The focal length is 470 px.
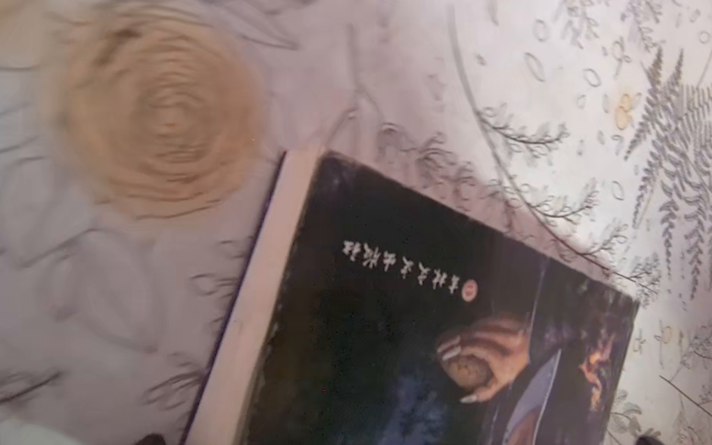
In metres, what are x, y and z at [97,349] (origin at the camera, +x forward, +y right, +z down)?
(0.096, -0.048, 0.022)

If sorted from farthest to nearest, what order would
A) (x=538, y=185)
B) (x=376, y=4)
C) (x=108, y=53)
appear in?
(x=538, y=185) → (x=376, y=4) → (x=108, y=53)

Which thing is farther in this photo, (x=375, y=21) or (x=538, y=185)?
(x=538, y=185)

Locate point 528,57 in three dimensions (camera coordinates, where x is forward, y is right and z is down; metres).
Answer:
(0.144, 0.056, -0.050)

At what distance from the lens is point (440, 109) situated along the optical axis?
130mm

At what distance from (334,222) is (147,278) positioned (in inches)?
1.51

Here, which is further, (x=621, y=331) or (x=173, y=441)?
(x=621, y=331)

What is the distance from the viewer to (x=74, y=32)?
0.087m

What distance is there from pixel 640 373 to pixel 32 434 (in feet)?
0.727

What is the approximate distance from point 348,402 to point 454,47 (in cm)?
9.1

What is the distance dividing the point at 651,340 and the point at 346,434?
174mm

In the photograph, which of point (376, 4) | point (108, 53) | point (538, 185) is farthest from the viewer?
point (538, 185)

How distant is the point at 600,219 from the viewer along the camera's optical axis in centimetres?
17.5

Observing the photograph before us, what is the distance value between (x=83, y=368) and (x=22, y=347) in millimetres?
10

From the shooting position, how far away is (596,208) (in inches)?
6.81

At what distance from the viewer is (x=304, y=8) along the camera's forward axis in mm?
107

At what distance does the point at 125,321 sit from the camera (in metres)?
0.098

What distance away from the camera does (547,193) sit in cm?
15.8

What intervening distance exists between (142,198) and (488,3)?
10.5 centimetres

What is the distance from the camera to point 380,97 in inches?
4.71

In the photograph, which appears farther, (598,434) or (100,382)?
(598,434)

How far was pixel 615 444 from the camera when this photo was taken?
0.660ft

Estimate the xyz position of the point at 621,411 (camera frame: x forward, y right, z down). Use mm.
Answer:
(201, 118, 78)
